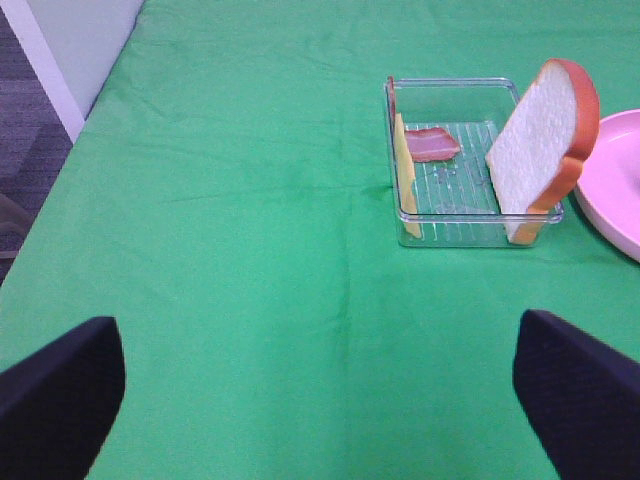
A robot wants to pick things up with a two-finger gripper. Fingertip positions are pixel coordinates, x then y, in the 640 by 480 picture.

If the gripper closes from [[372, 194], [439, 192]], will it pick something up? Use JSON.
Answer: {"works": true}

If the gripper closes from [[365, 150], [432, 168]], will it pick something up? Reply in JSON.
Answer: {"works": true}

